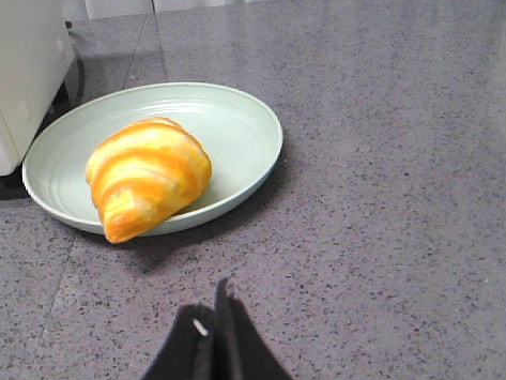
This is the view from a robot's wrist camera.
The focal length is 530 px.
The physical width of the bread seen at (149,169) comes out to 3.0 inches.
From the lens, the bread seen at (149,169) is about 12.4 inches away.
